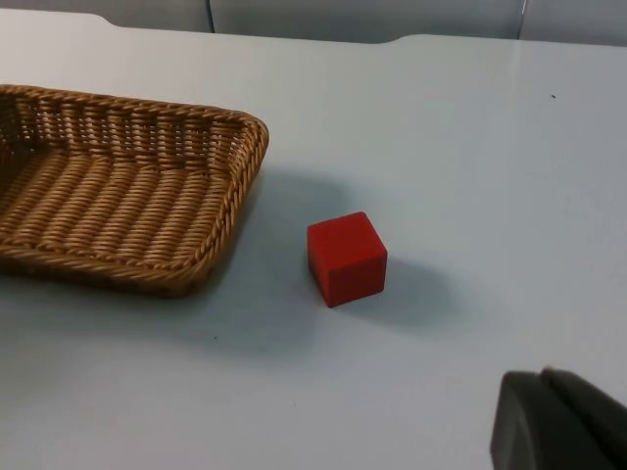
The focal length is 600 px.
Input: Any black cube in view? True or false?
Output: False.
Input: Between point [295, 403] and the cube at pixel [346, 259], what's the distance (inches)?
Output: 4.4 in.
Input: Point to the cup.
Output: I can't find the cup in this picture.
